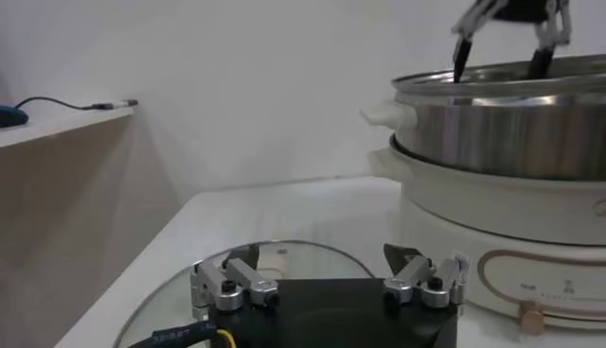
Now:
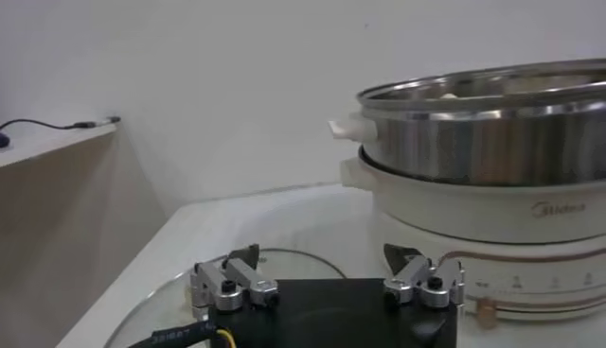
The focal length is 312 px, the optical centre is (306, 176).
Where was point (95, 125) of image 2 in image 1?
[112, 107]
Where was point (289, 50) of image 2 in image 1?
[313, 36]
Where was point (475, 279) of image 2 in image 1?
[520, 281]
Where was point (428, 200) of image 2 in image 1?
[470, 194]
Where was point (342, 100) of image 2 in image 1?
[365, 90]
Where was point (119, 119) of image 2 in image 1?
[136, 103]
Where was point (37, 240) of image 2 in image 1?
[51, 223]
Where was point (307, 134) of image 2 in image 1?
[327, 125]
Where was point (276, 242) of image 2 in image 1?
[295, 234]
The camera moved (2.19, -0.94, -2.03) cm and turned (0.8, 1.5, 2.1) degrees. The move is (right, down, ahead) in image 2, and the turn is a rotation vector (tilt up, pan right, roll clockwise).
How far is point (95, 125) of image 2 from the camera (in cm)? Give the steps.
Match in image 1: (112, 107)
Lens distortion: small
Corrected for the turn = (112, 107) rotated by (-0.8, -1.5, -2.1) degrees = (99, 118)
Disparity in y = 118 - 125 = -7 px, too small to triangulate
Depth ≈ 62.7 cm
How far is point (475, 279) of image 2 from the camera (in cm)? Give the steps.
Match in image 1: (520, 281)
Lens distortion: small
Corrected for the turn = (520, 281) rotated by (-0.8, -1.5, -2.1) degrees = (513, 276)
Disparity in x = 513 - 475 = 38 px
Pixels from centre = 513 - 306 = 207 px
Depth = (focal length × move right - pixels from centre × move ahead) / disparity = (312 × 2.19 - 207 × (-2.03)) / 38 = (683.28 - (-420.21)) / 38 = 1103.49 / 38 = 29.0 cm
